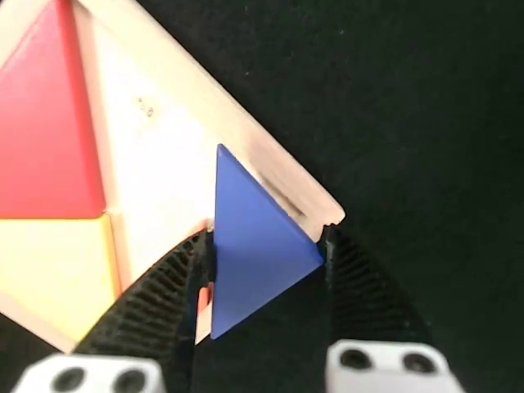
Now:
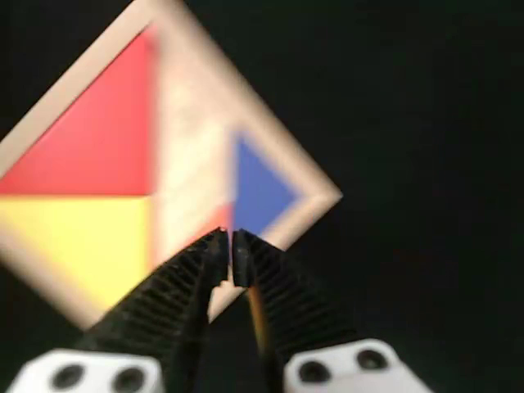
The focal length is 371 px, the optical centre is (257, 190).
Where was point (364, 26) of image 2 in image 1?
[448, 15]
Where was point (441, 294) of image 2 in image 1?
[462, 356]
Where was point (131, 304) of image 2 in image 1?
on the gripper
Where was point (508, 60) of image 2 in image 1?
out of view
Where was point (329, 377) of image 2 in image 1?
on the gripper
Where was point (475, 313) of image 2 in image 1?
[494, 377]
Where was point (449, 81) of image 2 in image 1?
out of view
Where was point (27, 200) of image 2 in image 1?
out of view
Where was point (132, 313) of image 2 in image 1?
on the gripper
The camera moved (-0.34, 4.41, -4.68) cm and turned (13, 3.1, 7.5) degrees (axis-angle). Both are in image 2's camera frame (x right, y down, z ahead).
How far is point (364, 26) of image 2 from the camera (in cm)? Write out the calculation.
In image 1: (448, 15)
Lens distortion: small
With the camera's turn undone = (448, 15) rotated by (-13, -3.1, -7.5) degrees = (393, 93)
Shift in y = 93 - 26 = 67 px
Pixels from centre = 93 - 190 = -97 px
Depth = (focal length × move down - pixels from centre × move ahead) / shift = (371 × 4.41 - (-97) × (-4.68)) / 67 = (1636.11 - 453.96) / 67 = 1182.15 / 67 = 17.6 cm
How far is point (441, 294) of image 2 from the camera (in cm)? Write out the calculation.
In image 1: (462, 356)
Lens distortion: small
With the camera's turn undone = (462, 356) rotated by (-13, -3.1, -7.5) degrees = (488, 431)
Shift in y = 431 - 294 = 137 px
Pixels from centre = 431 - 190 = 241 px
Depth = (focal length × move down - pixels from centre × move ahead) / shift = (371 × 4.41 - 241 × (-4.68)) / 137 = (1636.11 - (-1127.88)) / 137 = 2763.99 / 137 = 20.2 cm
